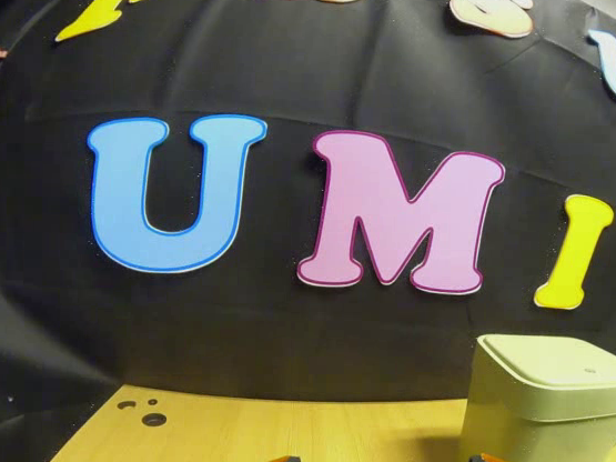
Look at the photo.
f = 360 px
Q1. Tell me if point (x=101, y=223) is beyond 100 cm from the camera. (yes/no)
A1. No.

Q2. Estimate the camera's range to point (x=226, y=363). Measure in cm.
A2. 64.3 cm.

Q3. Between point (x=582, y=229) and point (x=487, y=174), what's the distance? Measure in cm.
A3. 26.8 cm.

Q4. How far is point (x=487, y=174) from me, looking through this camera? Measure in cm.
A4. 58.8 cm.

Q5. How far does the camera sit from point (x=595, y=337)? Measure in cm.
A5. 61.2 cm.

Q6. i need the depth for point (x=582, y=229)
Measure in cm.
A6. 59.4 cm.

